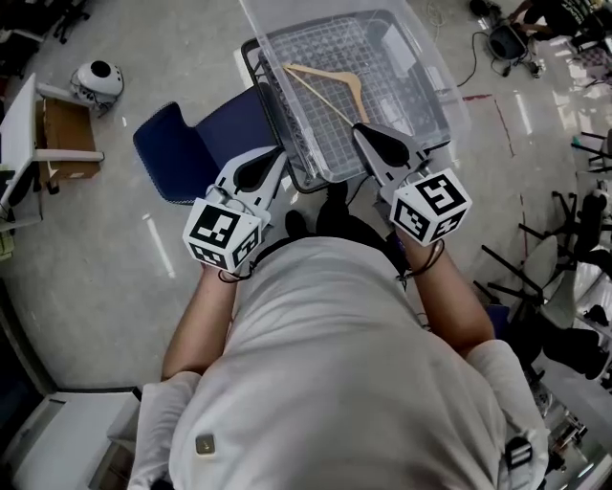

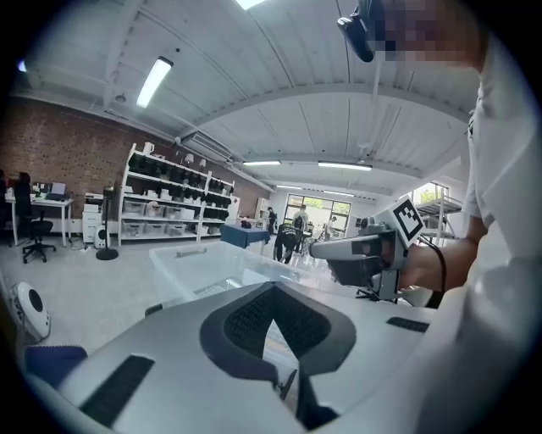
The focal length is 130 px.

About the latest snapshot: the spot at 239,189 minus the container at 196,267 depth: 4.61 meters
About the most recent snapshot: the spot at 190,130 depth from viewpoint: 2.39 meters
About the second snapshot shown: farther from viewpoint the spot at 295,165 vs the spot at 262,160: The spot at 295,165
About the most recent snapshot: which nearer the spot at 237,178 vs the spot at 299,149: The spot at 299,149
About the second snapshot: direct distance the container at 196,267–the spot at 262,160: 3.34 meters
